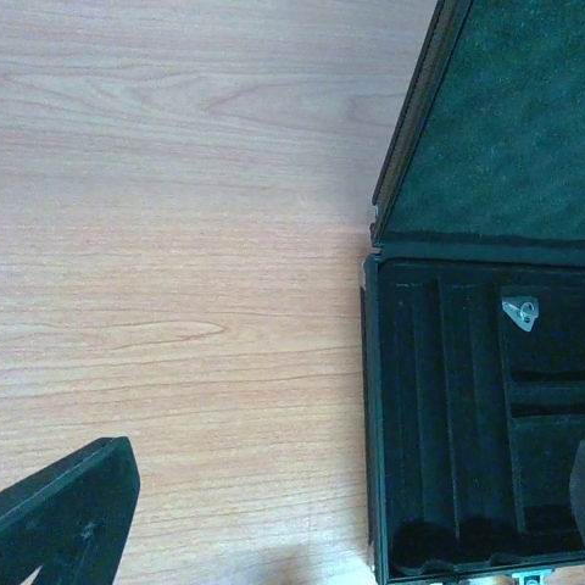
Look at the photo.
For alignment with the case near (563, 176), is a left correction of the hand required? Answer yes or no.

no

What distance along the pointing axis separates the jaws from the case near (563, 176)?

It's 8.8 inches.

